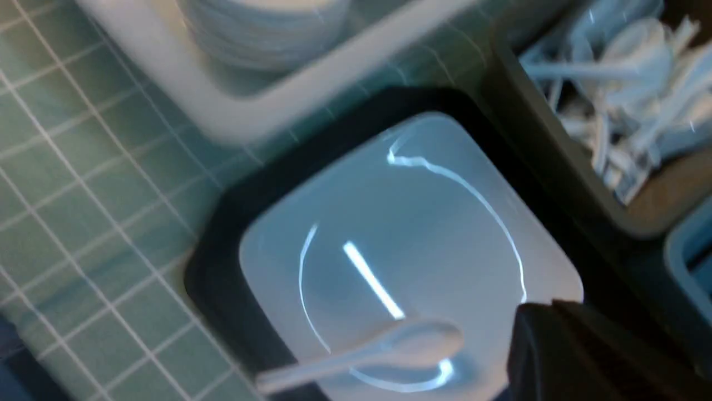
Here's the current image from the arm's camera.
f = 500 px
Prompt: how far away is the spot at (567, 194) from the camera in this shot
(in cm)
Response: The spot at (567, 194) sits about 45 centimeters away.

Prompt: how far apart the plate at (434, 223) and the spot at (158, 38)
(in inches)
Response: 10 inches

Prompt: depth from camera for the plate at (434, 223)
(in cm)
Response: 44 centimeters.

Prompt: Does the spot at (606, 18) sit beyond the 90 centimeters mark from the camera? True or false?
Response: false

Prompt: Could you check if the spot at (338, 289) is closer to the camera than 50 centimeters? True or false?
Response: true

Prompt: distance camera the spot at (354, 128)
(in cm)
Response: I'd say 44 centimeters.

